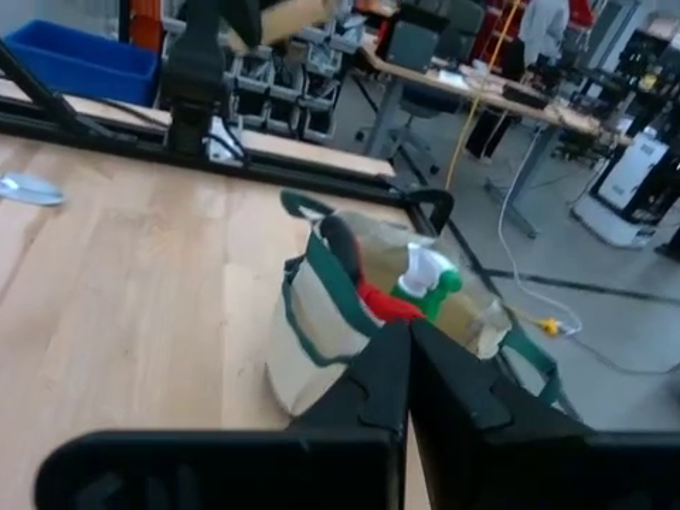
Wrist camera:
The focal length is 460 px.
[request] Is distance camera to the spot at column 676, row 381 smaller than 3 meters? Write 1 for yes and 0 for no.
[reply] 1
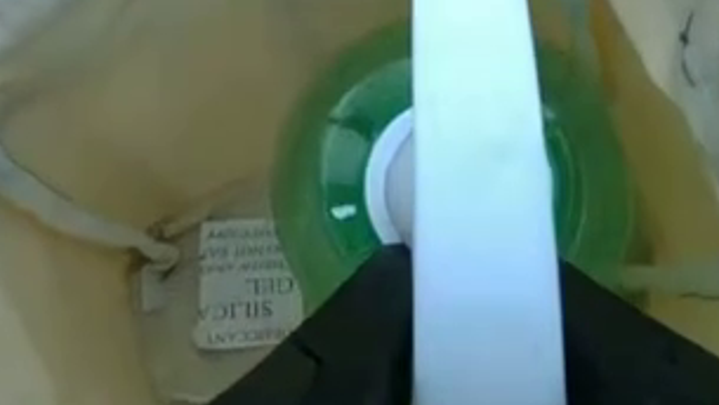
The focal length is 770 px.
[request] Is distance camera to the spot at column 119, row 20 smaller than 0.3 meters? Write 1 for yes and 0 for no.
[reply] 1
